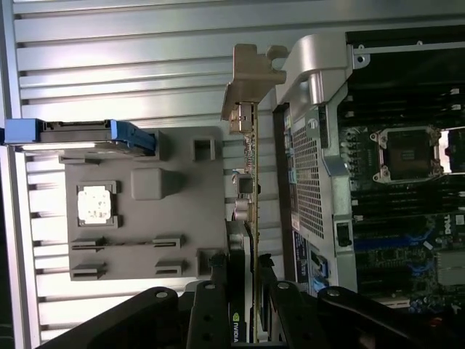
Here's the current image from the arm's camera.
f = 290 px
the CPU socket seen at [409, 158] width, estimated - 8 cm.
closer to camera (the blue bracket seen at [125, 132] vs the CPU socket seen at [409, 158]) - The blue bracket.
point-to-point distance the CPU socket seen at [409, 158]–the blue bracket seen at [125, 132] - 36 cm.
